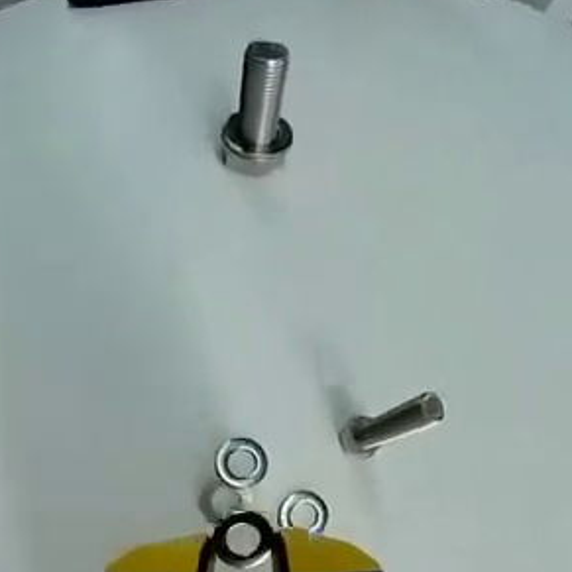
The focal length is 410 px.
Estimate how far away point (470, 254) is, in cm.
19.1
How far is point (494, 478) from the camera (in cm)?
15.4
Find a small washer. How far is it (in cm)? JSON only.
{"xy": [240, 447], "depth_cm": 15.8}
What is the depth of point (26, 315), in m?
0.173
